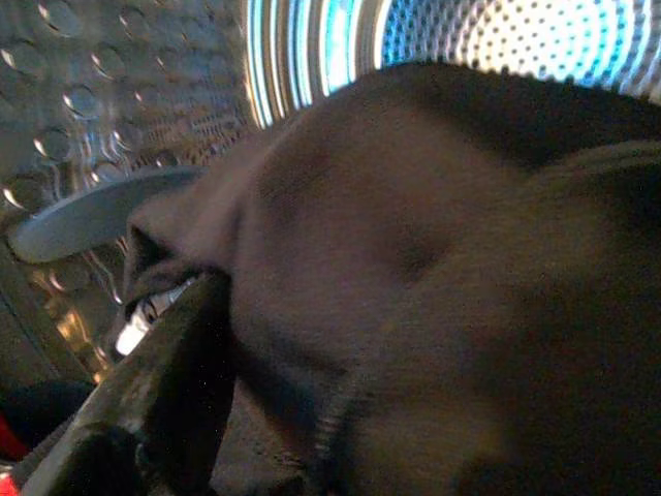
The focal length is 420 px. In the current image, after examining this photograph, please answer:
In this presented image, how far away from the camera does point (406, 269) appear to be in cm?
6.5

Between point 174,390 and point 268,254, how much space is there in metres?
0.027

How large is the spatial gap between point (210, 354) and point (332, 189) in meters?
0.035

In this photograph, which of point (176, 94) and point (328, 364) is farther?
point (176, 94)

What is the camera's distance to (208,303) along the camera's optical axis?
3.00 inches

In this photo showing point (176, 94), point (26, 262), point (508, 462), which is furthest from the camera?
point (176, 94)

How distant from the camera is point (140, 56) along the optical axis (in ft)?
1.224

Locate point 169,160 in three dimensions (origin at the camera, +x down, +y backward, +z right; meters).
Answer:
(-0.084, -0.422, -0.164)

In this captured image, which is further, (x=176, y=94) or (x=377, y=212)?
(x=176, y=94)

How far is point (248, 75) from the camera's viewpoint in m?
0.517

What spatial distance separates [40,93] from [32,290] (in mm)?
144

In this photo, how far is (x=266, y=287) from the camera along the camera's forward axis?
74mm

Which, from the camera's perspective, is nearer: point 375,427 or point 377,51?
point 375,427

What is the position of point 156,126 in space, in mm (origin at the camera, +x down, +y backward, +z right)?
(-112, -400, -168)

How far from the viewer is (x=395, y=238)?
6.6cm

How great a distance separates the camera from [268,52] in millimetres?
497

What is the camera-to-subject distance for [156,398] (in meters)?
0.061

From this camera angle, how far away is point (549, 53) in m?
0.400

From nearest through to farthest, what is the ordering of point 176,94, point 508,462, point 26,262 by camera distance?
point 508,462 < point 26,262 < point 176,94

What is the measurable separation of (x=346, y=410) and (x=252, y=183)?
0.042 m

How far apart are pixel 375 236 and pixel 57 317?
0.282 meters

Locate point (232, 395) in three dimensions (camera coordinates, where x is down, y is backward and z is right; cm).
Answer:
(3.0, -8.2, -1.9)
